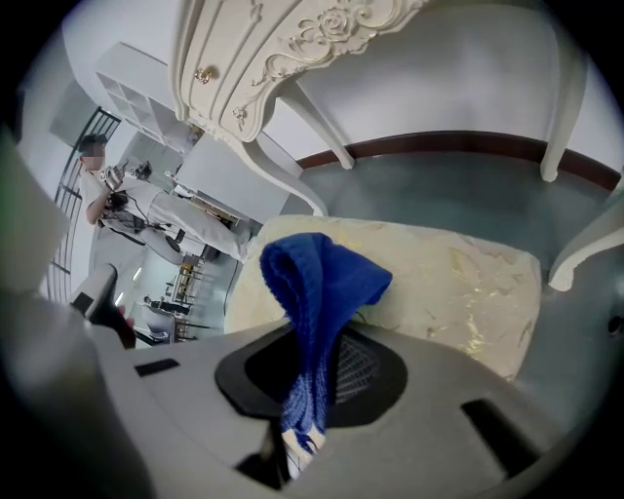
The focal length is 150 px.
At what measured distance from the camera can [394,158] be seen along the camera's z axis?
2.022 ft

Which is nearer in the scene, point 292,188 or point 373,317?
point 373,317

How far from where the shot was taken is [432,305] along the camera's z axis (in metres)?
0.067

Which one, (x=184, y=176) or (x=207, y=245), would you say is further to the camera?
(x=207, y=245)

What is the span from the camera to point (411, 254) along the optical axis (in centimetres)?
8.5

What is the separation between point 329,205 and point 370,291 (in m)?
0.776

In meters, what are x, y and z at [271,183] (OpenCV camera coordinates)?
(-0.313, -0.466, 1.045)

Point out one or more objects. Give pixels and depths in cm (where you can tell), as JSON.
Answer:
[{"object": "blue cloth", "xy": [317, 313], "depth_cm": 8.0}, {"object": "cushioned seat", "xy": [448, 284]}]

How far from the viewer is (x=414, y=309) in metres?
0.072

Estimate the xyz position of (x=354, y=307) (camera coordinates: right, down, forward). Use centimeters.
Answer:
(2.5, 3.8, 8.2)

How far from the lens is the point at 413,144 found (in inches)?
20.29

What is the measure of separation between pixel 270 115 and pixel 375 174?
58.8 cm

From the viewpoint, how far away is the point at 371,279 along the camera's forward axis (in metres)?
0.094

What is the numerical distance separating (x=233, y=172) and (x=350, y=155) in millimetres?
750

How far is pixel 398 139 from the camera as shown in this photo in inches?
21.36

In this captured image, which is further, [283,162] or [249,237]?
[249,237]

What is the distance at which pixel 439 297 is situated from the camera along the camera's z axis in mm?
66

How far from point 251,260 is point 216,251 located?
88.97 inches
